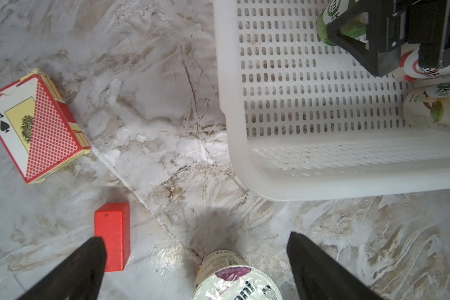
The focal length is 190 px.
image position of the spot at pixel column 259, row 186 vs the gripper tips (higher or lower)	higher
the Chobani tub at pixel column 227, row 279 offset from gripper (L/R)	1.1 inches right
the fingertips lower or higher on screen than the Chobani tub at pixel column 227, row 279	higher
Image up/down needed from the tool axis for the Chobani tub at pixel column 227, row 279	down
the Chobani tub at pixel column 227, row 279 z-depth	6.8 inches
